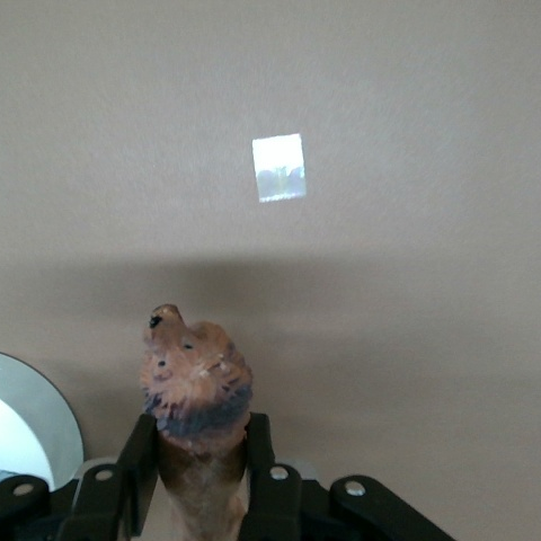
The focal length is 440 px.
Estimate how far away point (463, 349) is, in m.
0.23
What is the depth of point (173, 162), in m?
0.21
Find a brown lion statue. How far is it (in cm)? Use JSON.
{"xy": [194, 384], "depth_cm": 12.2}
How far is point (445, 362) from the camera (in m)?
0.23
